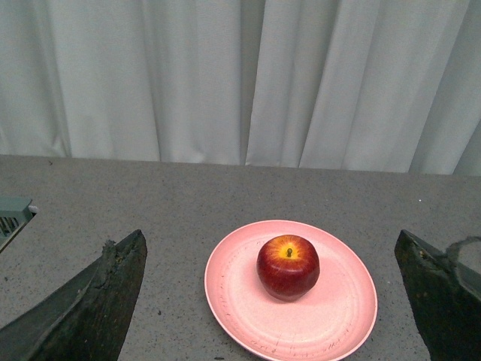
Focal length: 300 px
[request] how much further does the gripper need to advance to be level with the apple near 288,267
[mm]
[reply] 183 millimeters
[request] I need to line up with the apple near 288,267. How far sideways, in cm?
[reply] Right: 4.8 centimeters
